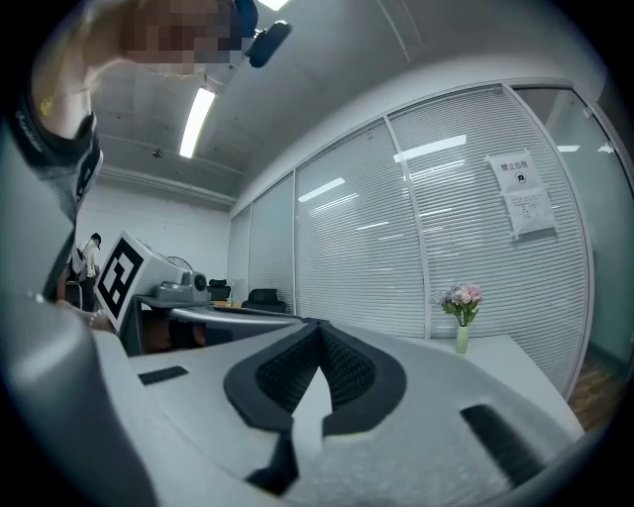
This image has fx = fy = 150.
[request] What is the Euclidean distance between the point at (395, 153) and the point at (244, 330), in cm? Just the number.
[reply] 126.7
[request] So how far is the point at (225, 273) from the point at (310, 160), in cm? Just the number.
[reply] 282.9
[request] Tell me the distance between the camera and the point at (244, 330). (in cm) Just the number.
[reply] 8.9
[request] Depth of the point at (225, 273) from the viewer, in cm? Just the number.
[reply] 289.4
